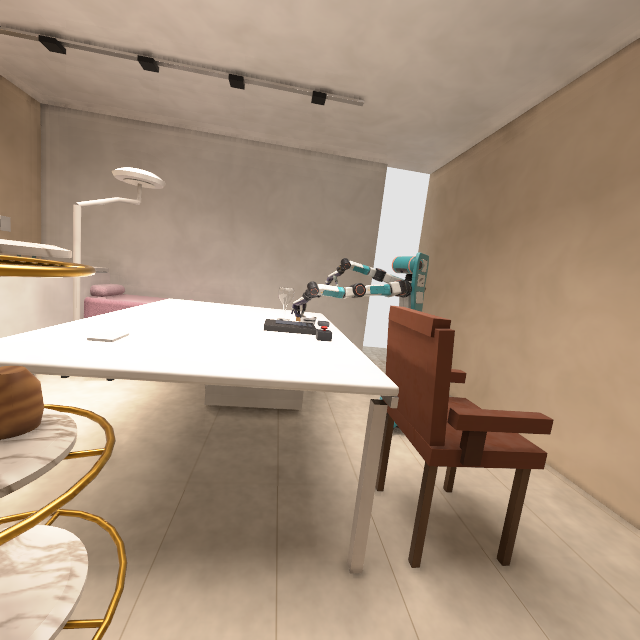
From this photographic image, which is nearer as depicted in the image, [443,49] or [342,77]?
[443,49]

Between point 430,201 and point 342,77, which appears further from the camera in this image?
point 430,201

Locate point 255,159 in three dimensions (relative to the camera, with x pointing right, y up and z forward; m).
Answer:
(-0.820, 2.041, 3.937)

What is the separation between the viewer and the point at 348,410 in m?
2.660

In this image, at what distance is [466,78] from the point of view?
91.97 inches

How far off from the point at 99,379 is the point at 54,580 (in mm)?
2534

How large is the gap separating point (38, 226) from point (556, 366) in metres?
5.431

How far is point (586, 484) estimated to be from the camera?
6.162 feet

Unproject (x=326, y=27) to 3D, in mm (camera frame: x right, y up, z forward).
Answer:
(42, 1900, 2012)

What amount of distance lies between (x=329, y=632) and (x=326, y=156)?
4374 mm

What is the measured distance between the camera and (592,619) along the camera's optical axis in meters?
1.111

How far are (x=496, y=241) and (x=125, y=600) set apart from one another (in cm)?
336.0

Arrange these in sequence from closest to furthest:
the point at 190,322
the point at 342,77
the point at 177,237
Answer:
1. the point at 190,322
2. the point at 342,77
3. the point at 177,237

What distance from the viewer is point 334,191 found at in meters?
4.121

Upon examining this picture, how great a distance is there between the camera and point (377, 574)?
1.188 metres

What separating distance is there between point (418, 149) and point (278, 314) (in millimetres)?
2677

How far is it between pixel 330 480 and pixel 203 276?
3.195m

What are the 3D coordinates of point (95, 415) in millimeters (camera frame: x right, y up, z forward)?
(-513, -218, 708)

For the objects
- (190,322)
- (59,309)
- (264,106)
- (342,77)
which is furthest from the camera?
(264,106)

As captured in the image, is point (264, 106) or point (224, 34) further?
point (264, 106)

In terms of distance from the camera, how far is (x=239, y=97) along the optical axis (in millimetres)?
2956

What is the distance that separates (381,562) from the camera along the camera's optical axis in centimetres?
124.1

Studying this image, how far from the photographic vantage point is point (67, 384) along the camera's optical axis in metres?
2.532
